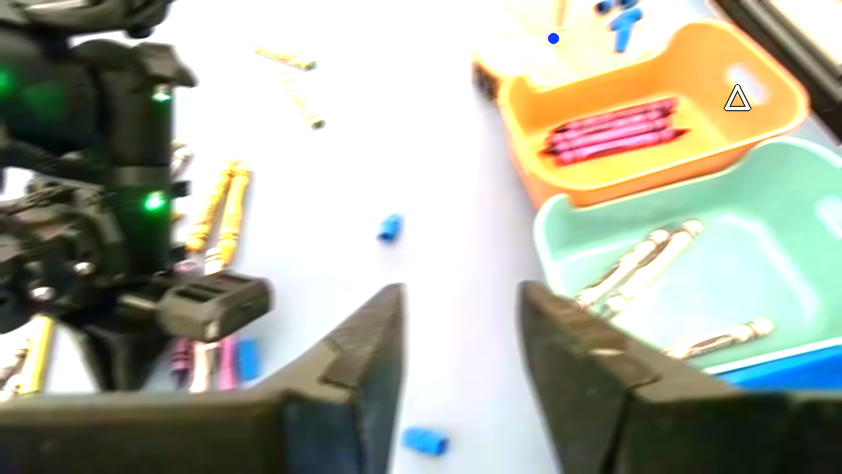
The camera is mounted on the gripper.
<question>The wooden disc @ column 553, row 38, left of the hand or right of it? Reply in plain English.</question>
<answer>Hmm, right.</answer>
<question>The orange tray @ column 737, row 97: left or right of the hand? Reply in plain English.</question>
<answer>Going by the photo, right.</answer>
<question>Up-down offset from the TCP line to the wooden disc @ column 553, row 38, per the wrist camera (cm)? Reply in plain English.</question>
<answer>I'd say 8.2 centimetres up.</answer>
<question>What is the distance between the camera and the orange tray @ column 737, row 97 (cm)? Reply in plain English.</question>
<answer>Its depth is about 27.3 centimetres.</answer>
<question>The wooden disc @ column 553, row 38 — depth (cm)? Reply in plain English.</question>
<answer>Roughly 33.2 centimetres from the viewpoint.</answer>
